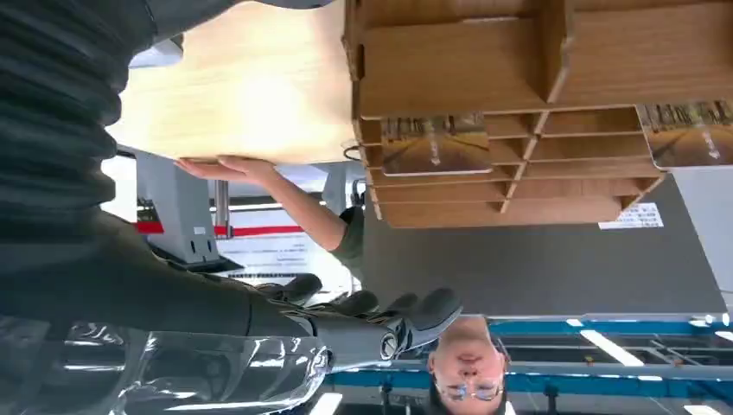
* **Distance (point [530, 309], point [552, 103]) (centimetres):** 25.6
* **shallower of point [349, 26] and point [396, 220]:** point [349, 26]
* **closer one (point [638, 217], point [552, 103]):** point [552, 103]
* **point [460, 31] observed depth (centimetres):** 20.0
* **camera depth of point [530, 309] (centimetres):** 37.7
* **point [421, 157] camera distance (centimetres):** 18.6
